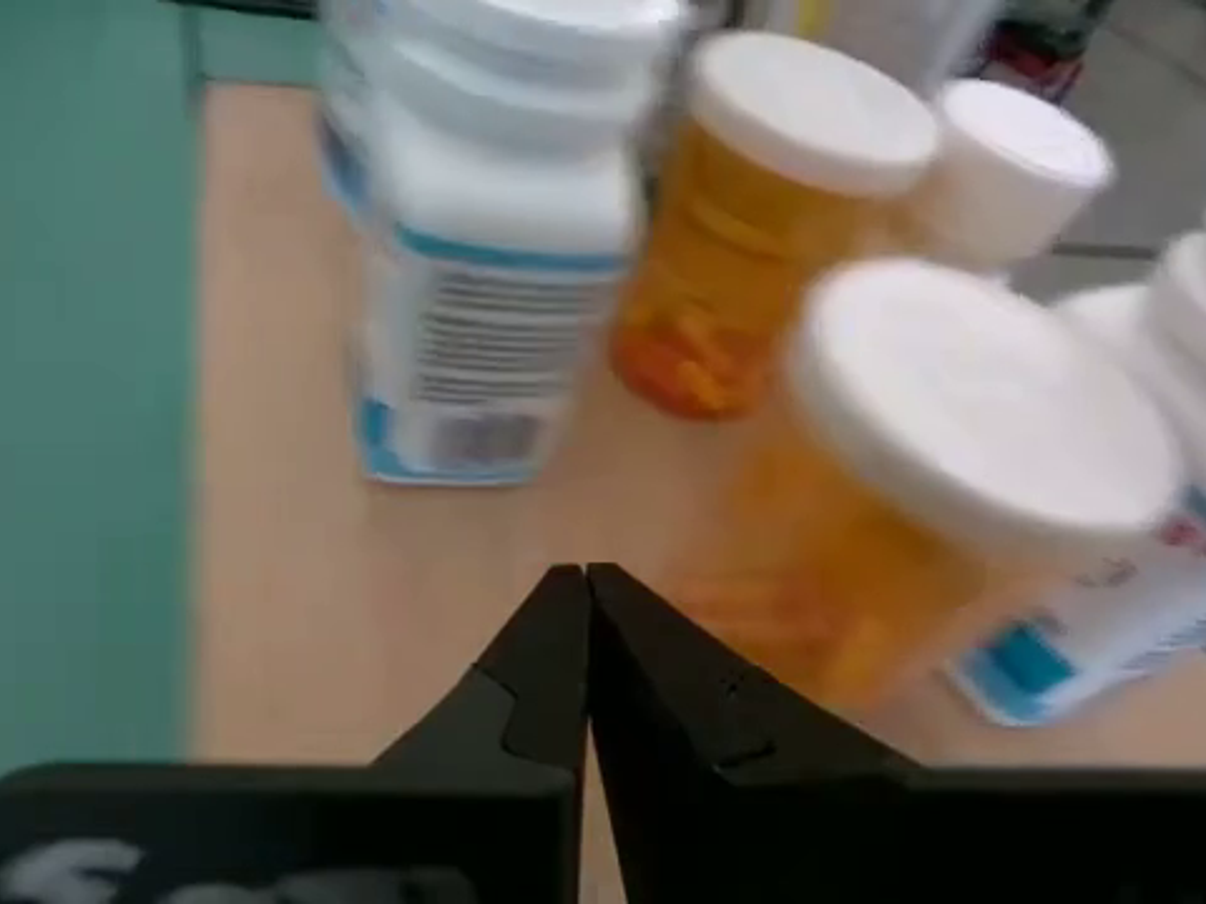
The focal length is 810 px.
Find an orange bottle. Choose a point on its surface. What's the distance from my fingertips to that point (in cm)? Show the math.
Where the fingertips would meet: pixel (581, 593), depth ≈ 10.9 cm
Orange bottle: pixel (807, 139), depth ≈ 13.2 cm
Forward = object depth - fingertip depth = 13.2 - 10.9 = 2.3 cm
Right of the fingertips ≈ 3.9 cm
Down from the fingertips ≈ -7.0 cm
Total distance = √(forward² + right² + down²) = √(2.3² + 3.9² + (-7.0)²) = 8.3 cm
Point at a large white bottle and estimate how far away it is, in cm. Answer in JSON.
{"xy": [1197, 327], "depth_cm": 10.3}
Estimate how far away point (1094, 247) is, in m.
2.518
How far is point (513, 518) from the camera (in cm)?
15.3
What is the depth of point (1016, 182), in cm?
14.4
